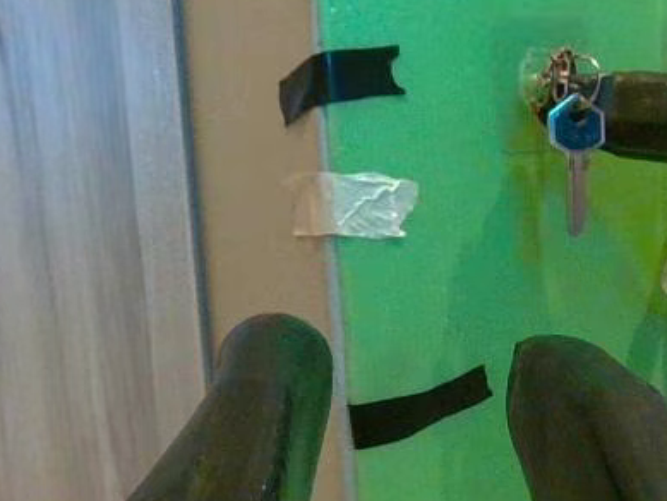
Q: distance from camera to pixel <640, 146>? Tell me briefly.
A: I'd say 219 millimetres.
Q: what is distance of the keys at <568, 132> to the camera
Tell me briefly.
A: Somewhere near 224 millimetres.
Q: What's the camera depth reading for pixel <626, 66>? Tell me briefly.
A: It's about 247 millimetres away.
Q: What depth would a depth sensor at the camera report for pixel <179, 167>? Tell me briefly.
A: Approximately 350 millimetres.
Q: Pixel <48, 42> further away than pixel <578, 170>?
A: Yes.
Q: Which of pixel <655, 23> and pixel <146, 124> is at the front, depth-wise? Tell me briefly.
A: Pixel <655, 23> is in front.
Q: I need the actual distance from the keys at <568, 132> to pixel <48, 42>, not the on-screen one. Tell me briefly.
A: About 234 millimetres.
Q: I'd like to know the distance between pixel <578, 170> and pixel <146, 124>. Tell me briefly.
A: About 207 millimetres, straight-line.
